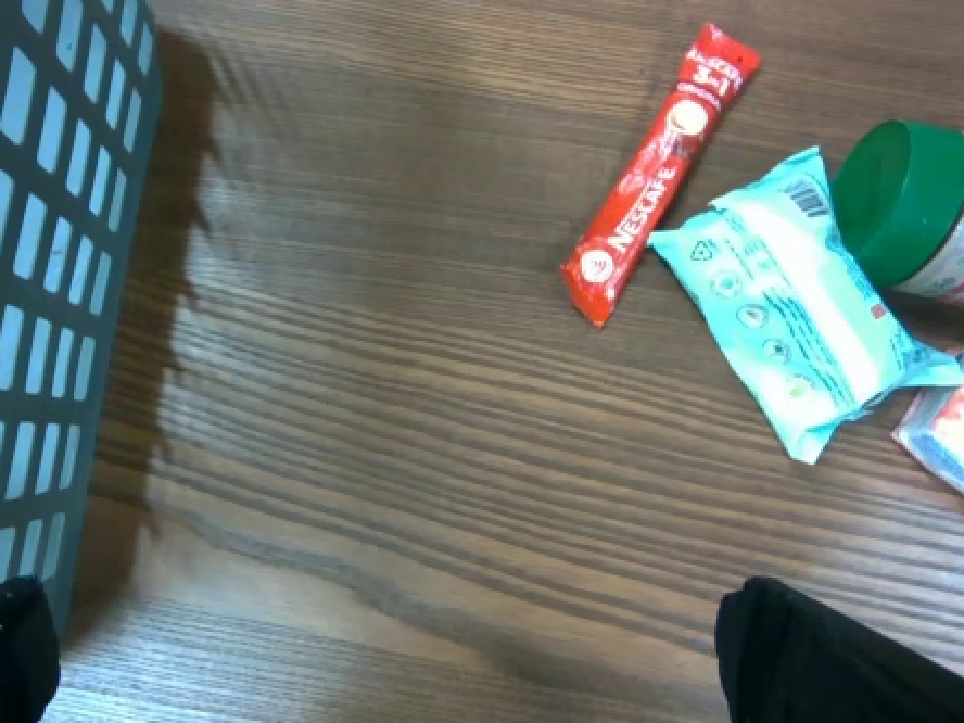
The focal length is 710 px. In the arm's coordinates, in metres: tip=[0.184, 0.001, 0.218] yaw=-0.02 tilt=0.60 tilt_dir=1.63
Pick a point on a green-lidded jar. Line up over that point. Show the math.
Green-lidded jar: pixel (962, 205)
Spot straight below the gripper: (419, 509)
Error right in the image ≈ 0.207 m
Error up in the image ≈ 0.120 m
Image right, in the arm's axes = (cos(yaw), sin(yaw)) = (cos(-0.02), sin(-0.02)) = (1.000, -0.020)
Image up, in the arm's axes = (-sin(yaw), cos(yaw)) = (0.020, 1.000)
Move = error right × image right + error up × image up = 0.207 × (1.000, -0.020) + 0.120 × (0.020, 1.000) = (0.209, 0.116) m
Goal = tip + move = (0.184, 0.001) + (0.209, 0.116) = (0.393, 0.117) m
Length of the move = √(0.209² + 0.116²) = 0.239 m
Lined up to begin with (within 0.02 m)? 0.239 ≥ 0.02, so no
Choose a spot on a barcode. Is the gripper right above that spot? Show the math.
Barcode: pixel (802, 192)
Spot straight below the gripper: (419, 509)
Error right in the image ≈ 0.164 m
Error up in the image ≈ 0.138 m
Image right, in the arm's axes = (cos(yaw), sin(yaw)) = (cos(-0.02), sin(-0.02)) = (1.000, -0.020)
Image up, in the arm's axes = (-sin(yaw), cos(yaw)) = (0.020, 1.000)
Move = error right × image right + error up × image up = 0.164 × (1.000, -0.020) + 0.138 × (0.020, 1.000) = (0.167, 0.135) m
Goal = tip + move = (0.184, 0.001) + (0.167, 0.135) = (0.351, 0.136) m
Length of the move = √(0.167² + 0.135²) = 0.215 m
Lined up (within 0.02 m)? 0.215 ≥ 0.02, so no
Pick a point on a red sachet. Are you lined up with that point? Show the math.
Red sachet: pixel (721, 64)
Spot straight below the gripper: (419, 509)
Error right in the image ≈ 0.142 m
Error up in the image ≈ 0.211 m
Image right, in the arm's axes = (cos(yaw), sin(yaw)) = (cos(-0.02), sin(-0.02)) = (1.000, -0.020)
Image up, in the arm's axes = (-sin(yaw), cos(yaw)) = (0.020, 1.000)
Move = error right × image right + error up × image up = 0.142 × (1.000, -0.020) + 0.211 × (0.020, 1.000) = (0.146, 0.208) m
Goal = tip + move = (0.184, 0.001) + (0.146, 0.208) = (0.330, 0.209) m
Length of the move = √(0.146² + 0.208²) = 0.254 m
Lined up (within 0.02 m)? 0.254 ≥ 0.02, so no
